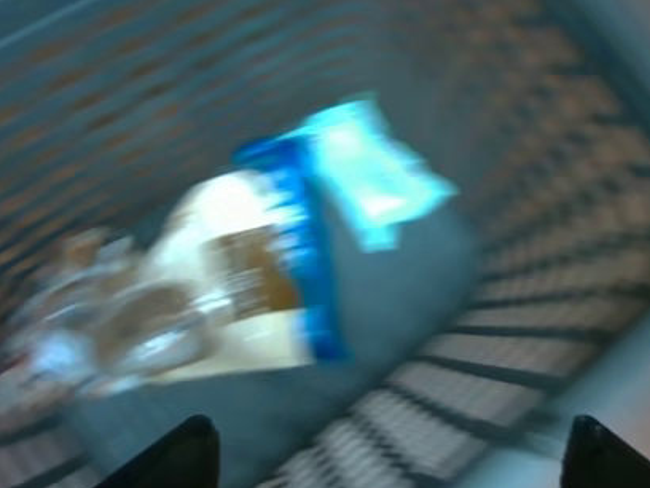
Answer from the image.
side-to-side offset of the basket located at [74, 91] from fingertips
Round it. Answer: Left: 18 cm
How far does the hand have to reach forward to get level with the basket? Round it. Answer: Roughly 24 cm
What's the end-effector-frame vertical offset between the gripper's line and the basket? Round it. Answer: Up: 3 cm
